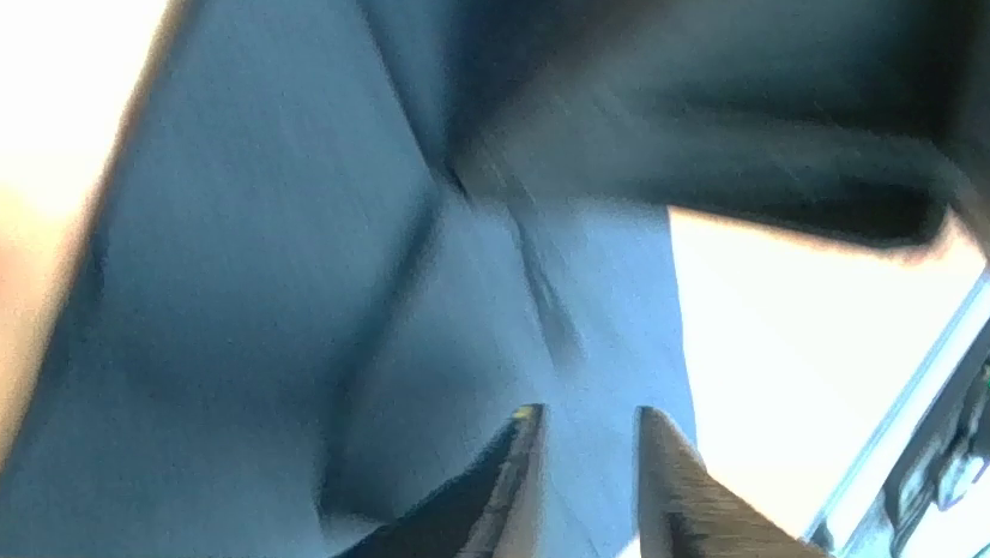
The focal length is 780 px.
<question>Would the gripper have to move left or right to meet the napkin at (267,304)?
1. left 2. right</question>
<answer>1</answer>
